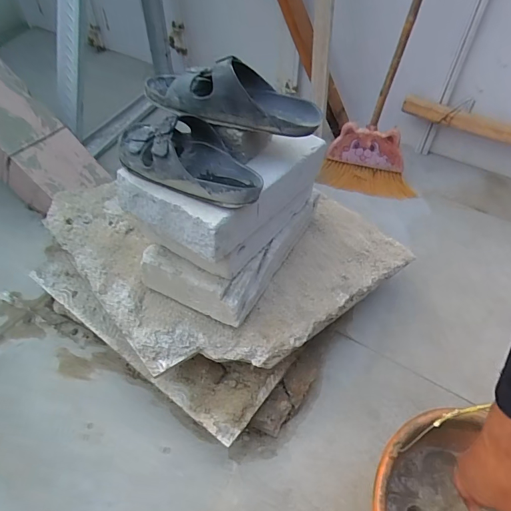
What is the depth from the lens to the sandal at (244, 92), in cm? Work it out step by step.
Edge pixels: (145, 82), (322, 113)
Real size across the view ~ 25.8 cm
Apparent size = sqrt((322 - 145)**2 + (113 - 82)**2) = 180 px
Focal length ~ 400 px
Distance = focal length * real size / apparent size = 400 * 25.8 / 180 = 57.3 cm
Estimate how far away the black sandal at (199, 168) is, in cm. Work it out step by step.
Edge pixels: (122, 133), (263, 184)
Real size across the view ~ 21.2 cm
Apparent size = sqrt((263 - 122)**2 + (184 - 133)**2) = 150 px
Distance = focal length * real size / apparent size = 400 * 21.2 / 150 = 56.5 cm
